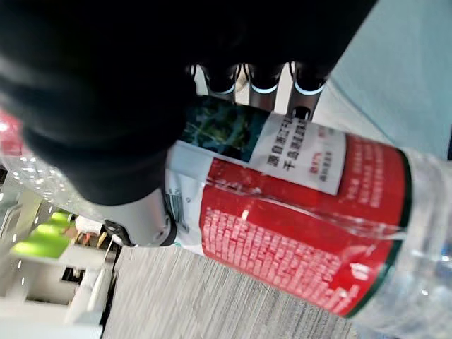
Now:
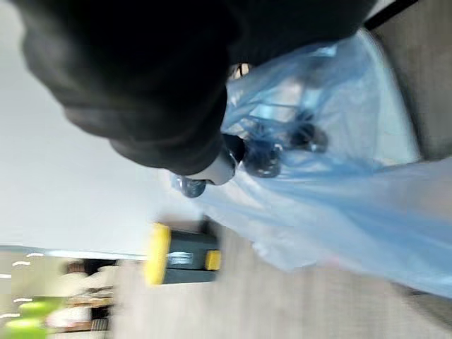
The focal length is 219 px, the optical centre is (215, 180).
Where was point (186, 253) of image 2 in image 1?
hidden
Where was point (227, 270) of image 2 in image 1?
hidden
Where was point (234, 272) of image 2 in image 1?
hidden
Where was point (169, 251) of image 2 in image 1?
hidden
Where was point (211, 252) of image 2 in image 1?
hidden
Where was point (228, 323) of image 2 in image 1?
[216, 282]
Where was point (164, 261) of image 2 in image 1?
hidden
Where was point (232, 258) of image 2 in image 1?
hidden
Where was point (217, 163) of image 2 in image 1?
moved
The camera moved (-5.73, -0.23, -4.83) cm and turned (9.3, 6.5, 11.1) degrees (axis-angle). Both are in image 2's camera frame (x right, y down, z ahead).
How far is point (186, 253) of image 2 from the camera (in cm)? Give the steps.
Same point in image 1: hidden, so can't triangulate
Depth by eye ≈ 128.3 cm
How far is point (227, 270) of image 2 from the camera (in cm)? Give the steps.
Same point in image 1: hidden, so can't triangulate
Depth by eye ≈ 112.1 cm
